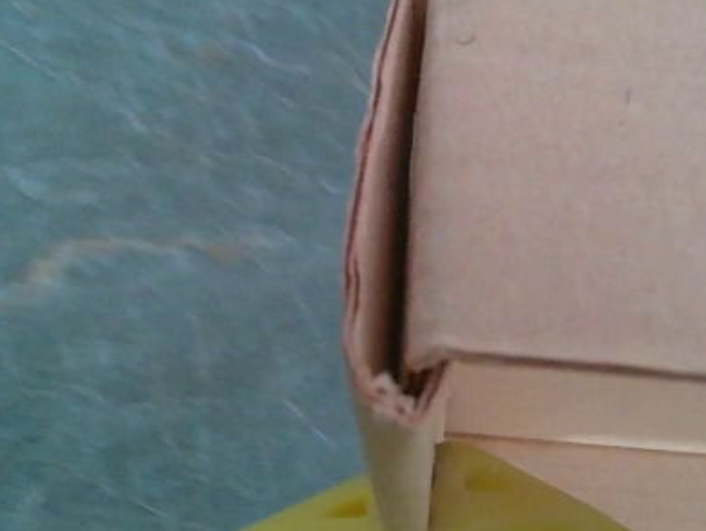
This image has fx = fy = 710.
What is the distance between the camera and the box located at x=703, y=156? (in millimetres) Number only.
52
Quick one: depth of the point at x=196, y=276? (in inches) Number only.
9.6
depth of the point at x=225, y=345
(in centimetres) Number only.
24.0
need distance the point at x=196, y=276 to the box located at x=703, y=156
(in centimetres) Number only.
20.8
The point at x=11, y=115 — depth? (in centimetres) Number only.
22.6
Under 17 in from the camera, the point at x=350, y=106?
yep
